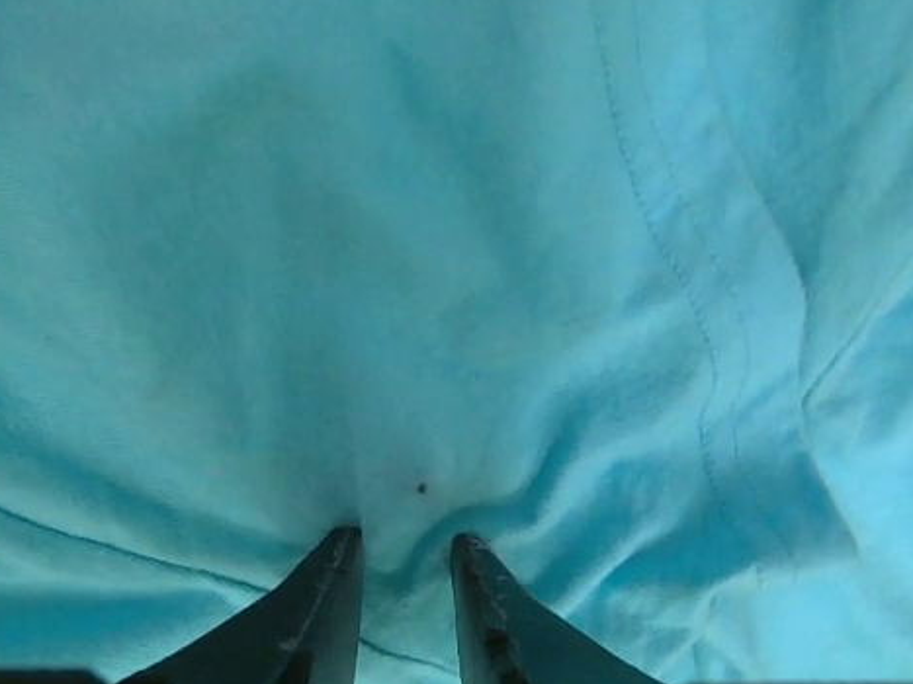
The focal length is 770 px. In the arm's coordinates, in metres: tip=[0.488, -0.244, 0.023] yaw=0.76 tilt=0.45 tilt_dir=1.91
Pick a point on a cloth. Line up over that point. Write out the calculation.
Cloth: pixel (180, 272)
Where the gripper would land: (405, 547)
Error right in the picture: about -0.037 m
Error up in the picture: about 0.056 m
Picture right, in the arm's axes = (cos(yaw), sin(yaw)) = (cos(0.76), sin(0.76)) = (0.725, 0.689)
Picture up, in the arm's axes = (-sin(yaw), cos(yaw)) = (-0.689, 0.725)
Move = error right * picture right + error up * picture up = -0.037 * (0.725, 0.689) + 0.056 * (-0.689, 0.725) = (-0.065, 0.015) m
Goal = tip + move = (0.488, -0.244) + (-0.065, 0.015) = (0.423, -0.229) m
Length of the move = sqrt((-0.065)^2 + 0.015^2) = 0.067 m
Already lined up (within 0.02 m)? 0.067 >= 0.02, so no
